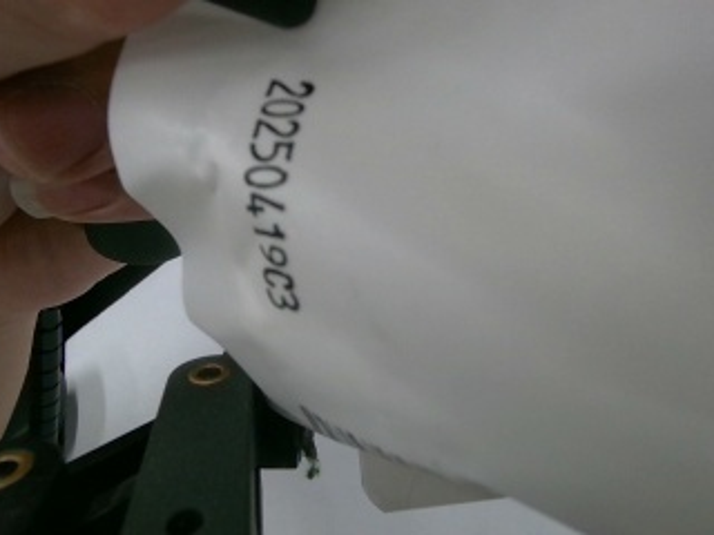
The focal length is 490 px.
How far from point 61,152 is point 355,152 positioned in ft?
0.18

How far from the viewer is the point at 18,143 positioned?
0.255ft

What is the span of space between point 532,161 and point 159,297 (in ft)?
1.24

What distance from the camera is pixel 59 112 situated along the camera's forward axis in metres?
0.08

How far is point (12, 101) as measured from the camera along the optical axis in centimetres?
7.6

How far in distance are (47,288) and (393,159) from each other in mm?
100

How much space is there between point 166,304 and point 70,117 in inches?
12.33

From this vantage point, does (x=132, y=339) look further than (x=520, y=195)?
Yes

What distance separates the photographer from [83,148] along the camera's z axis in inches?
3.24

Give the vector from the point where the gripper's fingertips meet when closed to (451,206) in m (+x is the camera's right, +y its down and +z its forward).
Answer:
(0.000, -0.013, -0.059)

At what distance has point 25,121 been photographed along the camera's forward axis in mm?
77

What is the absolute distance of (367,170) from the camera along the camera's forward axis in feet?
0.18

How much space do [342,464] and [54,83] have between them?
17.4 cm

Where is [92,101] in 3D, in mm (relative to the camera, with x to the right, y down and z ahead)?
(-43, -27, 80)

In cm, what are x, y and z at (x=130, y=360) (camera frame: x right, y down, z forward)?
(-15.9, 6.5, 34.2)

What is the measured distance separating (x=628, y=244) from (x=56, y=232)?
0.12m

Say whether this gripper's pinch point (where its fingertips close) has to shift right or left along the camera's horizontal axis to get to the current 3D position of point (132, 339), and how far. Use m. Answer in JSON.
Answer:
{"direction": "left", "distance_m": 0.176}

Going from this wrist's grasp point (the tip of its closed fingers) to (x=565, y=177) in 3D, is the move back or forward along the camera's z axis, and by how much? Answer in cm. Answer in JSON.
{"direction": "back", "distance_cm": 6.4}

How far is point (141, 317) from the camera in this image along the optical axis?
1.231 ft

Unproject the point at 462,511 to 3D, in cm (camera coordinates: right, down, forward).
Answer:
(3.7, 8.5, 16.8)

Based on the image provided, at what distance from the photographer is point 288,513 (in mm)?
199

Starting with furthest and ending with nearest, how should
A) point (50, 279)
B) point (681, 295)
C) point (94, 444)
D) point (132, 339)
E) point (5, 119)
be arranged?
point (132, 339) > point (94, 444) > point (50, 279) > point (5, 119) > point (681, 295)

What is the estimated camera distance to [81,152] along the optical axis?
0.08 meters

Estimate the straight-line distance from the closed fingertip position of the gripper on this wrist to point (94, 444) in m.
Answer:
0.27

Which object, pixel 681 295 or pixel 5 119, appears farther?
pixel 5 119

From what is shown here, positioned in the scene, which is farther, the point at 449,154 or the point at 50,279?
the point at 50,279

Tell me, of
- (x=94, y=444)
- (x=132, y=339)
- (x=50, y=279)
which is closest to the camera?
(x=50, y=279)
